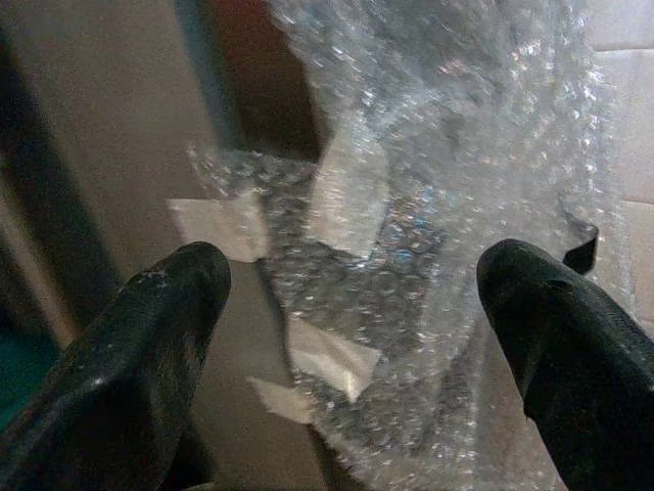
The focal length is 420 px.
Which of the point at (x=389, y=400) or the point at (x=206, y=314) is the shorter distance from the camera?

The point at (x=206, y=314).

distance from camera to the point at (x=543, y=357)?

7.3 centimetres.

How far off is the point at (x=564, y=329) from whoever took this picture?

6.8 centimetres.

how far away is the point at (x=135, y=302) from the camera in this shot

6.8 centimetres.

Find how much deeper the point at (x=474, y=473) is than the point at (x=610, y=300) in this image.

13.3 centimetres.

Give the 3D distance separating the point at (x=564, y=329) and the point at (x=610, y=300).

1.1 centimetres.

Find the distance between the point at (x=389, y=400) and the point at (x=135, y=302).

16.1 centimetres.

